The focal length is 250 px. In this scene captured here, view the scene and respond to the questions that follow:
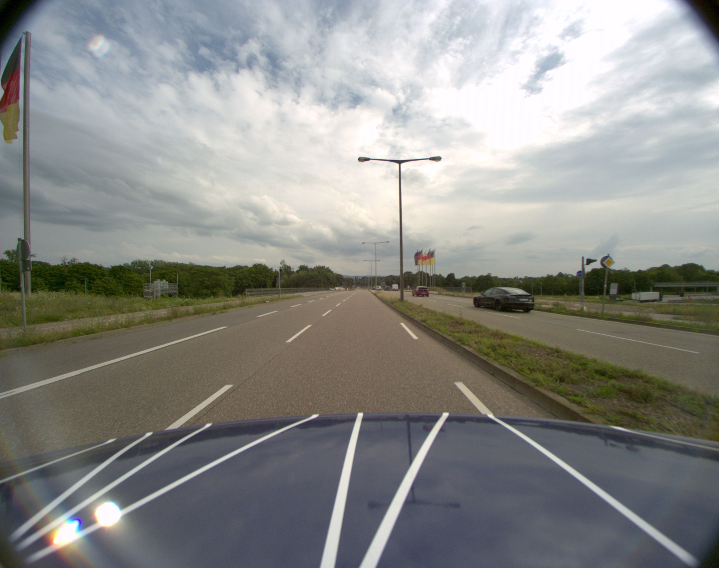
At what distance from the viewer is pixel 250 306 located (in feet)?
67.0

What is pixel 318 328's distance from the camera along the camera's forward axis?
988 cm

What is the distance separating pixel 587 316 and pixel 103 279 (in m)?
108

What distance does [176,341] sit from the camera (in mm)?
8267

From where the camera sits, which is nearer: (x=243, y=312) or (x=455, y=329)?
(x=455, y=329)

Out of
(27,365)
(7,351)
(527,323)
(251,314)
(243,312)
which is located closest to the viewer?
(27,365)

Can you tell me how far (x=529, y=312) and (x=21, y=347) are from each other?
61.7ft

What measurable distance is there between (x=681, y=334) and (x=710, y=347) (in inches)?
111

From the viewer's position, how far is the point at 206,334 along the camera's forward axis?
9391mm

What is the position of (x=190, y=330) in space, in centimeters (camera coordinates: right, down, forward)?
(-691, 178, 1026)

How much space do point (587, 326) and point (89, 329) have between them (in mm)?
18410

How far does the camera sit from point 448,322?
918cm

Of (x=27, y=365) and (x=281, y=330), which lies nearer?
(x=27, y=365)

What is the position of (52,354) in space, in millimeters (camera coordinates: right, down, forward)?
(-8616, 1891, 7048)

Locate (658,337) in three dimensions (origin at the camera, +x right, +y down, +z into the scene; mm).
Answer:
(9312, 1595, 7898)

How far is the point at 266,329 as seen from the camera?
9976 millimetres

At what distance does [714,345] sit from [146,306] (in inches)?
1021

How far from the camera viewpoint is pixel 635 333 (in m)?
8.72

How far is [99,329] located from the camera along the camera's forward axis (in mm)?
9087

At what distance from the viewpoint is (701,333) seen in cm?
843

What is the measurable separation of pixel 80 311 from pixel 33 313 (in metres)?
1.79

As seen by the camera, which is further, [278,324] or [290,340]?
[278,324]

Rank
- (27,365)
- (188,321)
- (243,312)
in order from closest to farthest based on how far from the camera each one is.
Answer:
(27,365)
(188,321)
(243,312)
